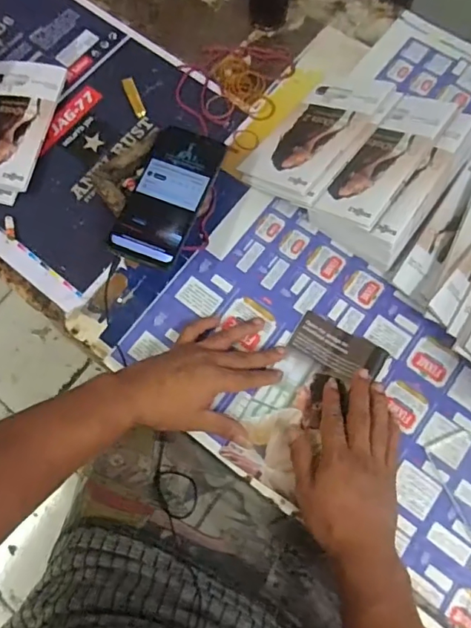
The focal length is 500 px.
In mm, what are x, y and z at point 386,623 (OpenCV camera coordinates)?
(112, 231, 387)

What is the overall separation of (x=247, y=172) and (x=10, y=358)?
0.88m

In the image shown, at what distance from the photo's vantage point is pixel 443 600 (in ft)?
1.55

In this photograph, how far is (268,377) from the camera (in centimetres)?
50.8

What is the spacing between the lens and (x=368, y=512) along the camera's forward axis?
43.2 centimetres

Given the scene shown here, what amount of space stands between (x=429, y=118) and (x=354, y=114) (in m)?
0.08

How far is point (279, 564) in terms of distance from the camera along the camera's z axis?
19.86 inches

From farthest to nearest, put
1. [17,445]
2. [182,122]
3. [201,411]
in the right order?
[182,122] > [201,411] > [17,445]

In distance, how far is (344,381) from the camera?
518 mm

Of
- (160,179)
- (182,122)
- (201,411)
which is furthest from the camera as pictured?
(182,122)

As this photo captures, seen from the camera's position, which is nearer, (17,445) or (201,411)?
(17,445)

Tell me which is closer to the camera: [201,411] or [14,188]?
[201,411]

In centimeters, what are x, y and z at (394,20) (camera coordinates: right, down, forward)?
(21.2, -39.2, 67.0)

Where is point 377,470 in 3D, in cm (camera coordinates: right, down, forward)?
(12.8, 14.1, 46.6)

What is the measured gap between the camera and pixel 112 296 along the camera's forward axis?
1.792ft

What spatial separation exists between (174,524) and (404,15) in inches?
27.15

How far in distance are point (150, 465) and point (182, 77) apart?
0.47 metres

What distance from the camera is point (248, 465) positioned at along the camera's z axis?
0.50 m

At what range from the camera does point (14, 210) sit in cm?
57.1

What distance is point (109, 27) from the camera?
2.131 feet

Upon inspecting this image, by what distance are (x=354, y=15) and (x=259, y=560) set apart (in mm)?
675

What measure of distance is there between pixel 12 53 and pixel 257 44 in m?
0.32

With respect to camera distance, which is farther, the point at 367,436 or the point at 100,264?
the point at 100,264
